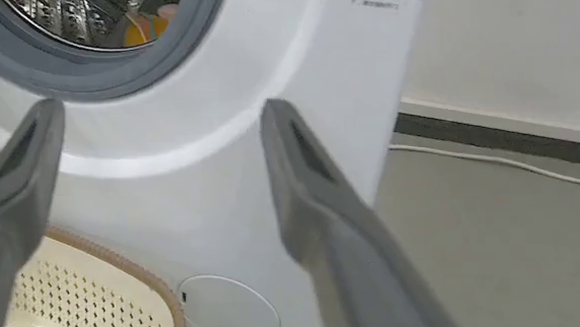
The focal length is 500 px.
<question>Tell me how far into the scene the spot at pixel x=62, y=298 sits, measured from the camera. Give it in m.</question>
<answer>0.571 meters.</answer>
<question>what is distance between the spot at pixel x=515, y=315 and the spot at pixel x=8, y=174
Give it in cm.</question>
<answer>75.9 centimeters.</answer>
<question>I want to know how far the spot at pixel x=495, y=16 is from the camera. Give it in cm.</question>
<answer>87.0 centimeters.</answer>
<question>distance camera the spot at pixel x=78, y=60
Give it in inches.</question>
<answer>18.8 inches.</answer>
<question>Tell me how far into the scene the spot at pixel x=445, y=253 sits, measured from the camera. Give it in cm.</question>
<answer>80.9 centimeters.</answer>
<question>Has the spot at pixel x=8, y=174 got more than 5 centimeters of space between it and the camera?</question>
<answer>Yes.</answer>
